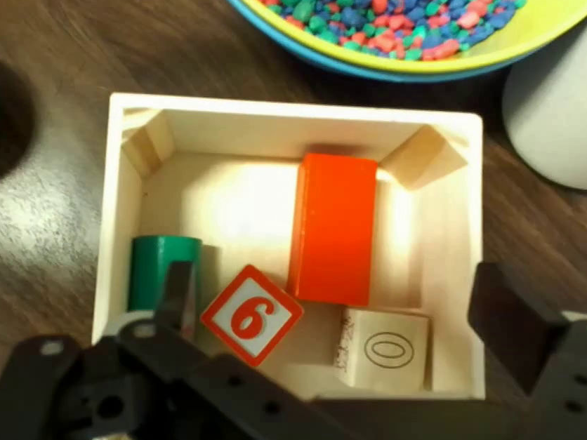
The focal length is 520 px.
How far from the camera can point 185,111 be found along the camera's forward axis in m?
0.179

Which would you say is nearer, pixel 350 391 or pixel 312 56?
pixel 312 56

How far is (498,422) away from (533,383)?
0.050m

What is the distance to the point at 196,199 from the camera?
9.17 inches

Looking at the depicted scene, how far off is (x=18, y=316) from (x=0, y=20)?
0.460 feet

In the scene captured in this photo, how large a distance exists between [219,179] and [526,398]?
6.81 inches

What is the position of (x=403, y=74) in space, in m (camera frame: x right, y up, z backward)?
(0.038, 0.051, -0.186)

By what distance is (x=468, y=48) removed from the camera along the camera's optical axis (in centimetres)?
21.4

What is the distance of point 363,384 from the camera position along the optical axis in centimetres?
20.7

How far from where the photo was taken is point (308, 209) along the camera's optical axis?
209 millimetres

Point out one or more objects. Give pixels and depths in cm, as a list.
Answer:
- block (336, 229): 21.0 cm

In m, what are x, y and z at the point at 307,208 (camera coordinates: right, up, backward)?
(0.005, 0.004, -0.209)

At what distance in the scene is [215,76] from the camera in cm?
24.6

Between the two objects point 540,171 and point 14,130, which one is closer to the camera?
point 14,130

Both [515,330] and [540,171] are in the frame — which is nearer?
[515,330]

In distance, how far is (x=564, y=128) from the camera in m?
0.224

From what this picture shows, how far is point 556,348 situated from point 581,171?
0.471 ft

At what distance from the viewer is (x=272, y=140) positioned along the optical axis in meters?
0.210
